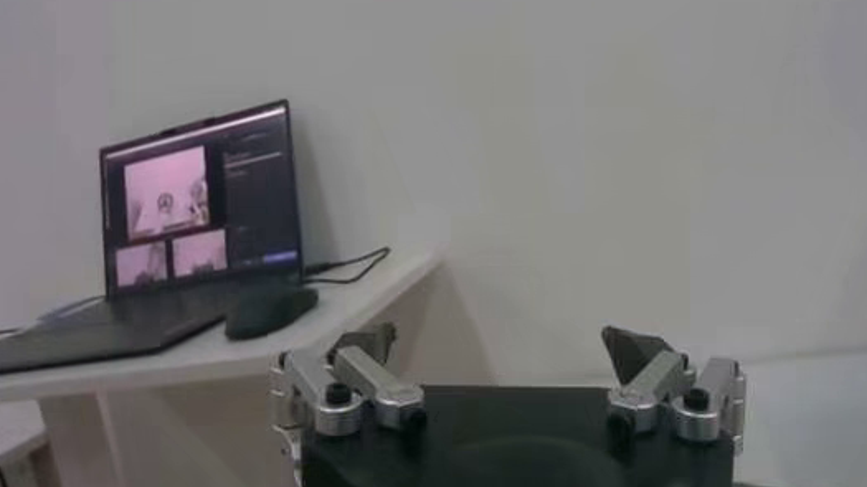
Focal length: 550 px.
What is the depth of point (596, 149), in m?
0.690
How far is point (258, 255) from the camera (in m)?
0.748
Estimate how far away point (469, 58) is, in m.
0.713
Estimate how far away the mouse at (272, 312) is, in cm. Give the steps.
Physical size: about 8.5 cm
Edges: (224, 323), (315, 304)
Size in pixels = sqrt((315 - 224)^2 + (323 - 304)^2) = 93 px
Distance from the camera = focal length * physical size / size in pixels = 550 * 8.5 / 93 = 50.3 cm
